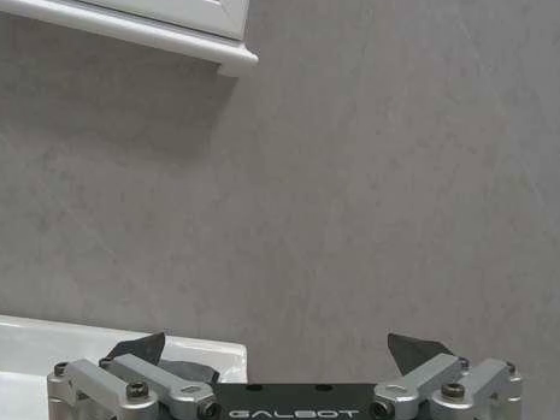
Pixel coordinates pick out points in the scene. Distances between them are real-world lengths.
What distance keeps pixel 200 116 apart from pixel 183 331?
0.30 meters

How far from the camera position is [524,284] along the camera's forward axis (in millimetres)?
727

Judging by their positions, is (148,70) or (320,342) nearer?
(148,70)

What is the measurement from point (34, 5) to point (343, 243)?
46.5cm

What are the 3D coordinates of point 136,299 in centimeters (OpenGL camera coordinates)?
(-19.5, -12.2, -62.2)

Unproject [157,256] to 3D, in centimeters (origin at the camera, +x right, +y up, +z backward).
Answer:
(-16.5, -6.3, -61.9)

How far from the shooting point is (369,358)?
0.72 m

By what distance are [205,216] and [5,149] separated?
25.7 cm

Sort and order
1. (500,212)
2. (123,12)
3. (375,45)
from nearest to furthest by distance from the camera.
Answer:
(123,12)
(375,45)
(500,212)

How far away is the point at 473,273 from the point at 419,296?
0.09 meters

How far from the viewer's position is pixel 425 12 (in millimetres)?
629

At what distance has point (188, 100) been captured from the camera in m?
0.59

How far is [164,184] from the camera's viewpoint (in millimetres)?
604

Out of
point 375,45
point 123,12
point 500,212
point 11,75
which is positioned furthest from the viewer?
point 500,212

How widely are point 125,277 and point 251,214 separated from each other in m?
0.19

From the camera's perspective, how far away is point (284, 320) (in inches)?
26.78

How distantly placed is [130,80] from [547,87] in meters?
0.57

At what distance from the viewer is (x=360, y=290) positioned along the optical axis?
27.12 inches

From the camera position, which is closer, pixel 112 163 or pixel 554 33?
pixel 112 163

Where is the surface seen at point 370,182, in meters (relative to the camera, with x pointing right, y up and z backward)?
(0.124, 0.037, -0.659)

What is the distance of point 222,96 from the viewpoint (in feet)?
1.97

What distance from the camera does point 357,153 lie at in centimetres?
64.8
